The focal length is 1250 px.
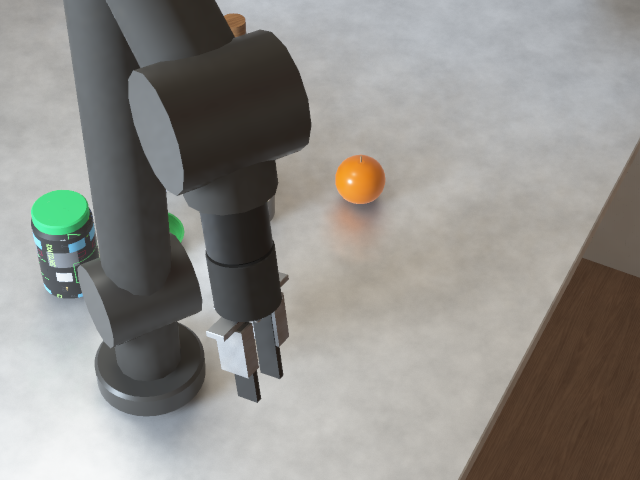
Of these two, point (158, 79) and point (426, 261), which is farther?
point (426, 261)

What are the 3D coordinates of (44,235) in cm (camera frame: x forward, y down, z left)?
(151.8, -0.5, 33.4)

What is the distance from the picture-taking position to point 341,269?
163.5 centimetres

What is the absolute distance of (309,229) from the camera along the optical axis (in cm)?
168.8

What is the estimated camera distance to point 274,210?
5.593 feet

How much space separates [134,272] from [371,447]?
34.4cm

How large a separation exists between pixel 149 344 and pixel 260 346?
0.34 metres

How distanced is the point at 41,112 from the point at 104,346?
1.682ft

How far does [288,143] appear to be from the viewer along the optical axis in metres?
0.95

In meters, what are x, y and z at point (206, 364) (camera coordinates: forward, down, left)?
(1.519, 0.151, 0.138)

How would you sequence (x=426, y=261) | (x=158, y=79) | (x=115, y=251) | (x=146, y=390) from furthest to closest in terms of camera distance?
(x=426, y=261) > (x=146, y=390) > (x=115, y=251) > (x=158, y=79)

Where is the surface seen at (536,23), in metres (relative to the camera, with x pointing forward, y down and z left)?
(2.034, -0.352, -0.352)

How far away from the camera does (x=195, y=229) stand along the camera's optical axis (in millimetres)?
1687

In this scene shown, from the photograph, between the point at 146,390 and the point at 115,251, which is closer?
the point at 115,251

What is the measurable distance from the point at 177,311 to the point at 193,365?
115 mm

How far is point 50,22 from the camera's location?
6.659ft

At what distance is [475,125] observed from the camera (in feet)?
6.06

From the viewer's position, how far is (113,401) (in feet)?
4.79

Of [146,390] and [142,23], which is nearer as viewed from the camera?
[142,23]

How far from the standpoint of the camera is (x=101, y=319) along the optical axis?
1.38 metres

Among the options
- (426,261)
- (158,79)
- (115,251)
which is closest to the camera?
(158,79)

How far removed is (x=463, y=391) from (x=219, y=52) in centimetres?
68.9

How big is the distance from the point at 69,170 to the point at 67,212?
0.26 metres
